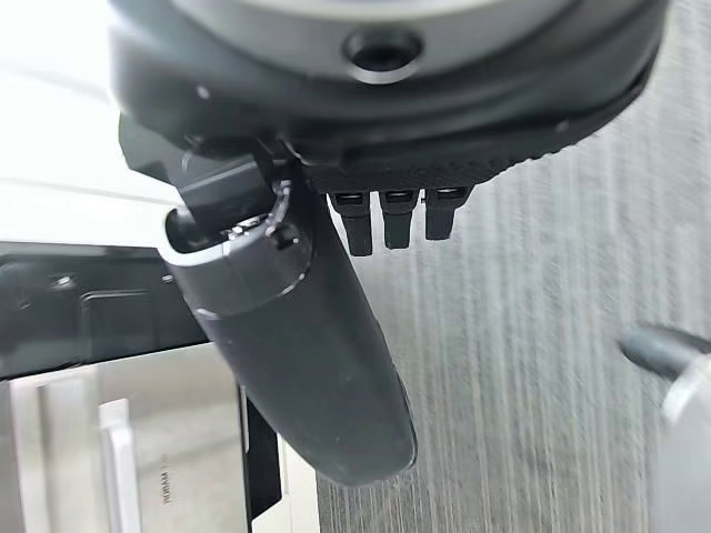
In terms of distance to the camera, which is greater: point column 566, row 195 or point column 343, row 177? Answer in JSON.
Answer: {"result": "point column 566, row 195"}
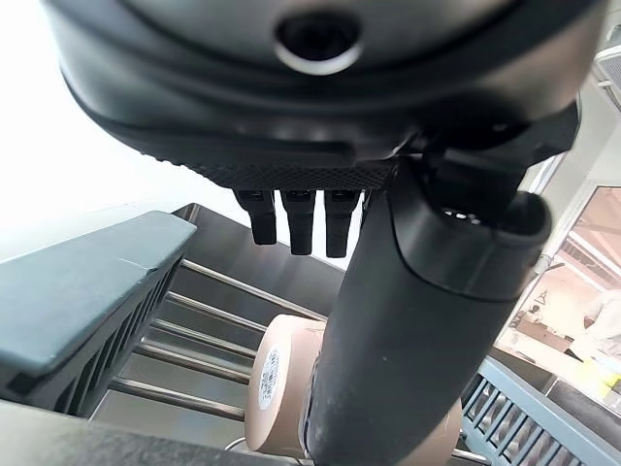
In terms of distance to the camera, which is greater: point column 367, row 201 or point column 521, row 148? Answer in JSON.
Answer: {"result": "point column 367, row 201"}
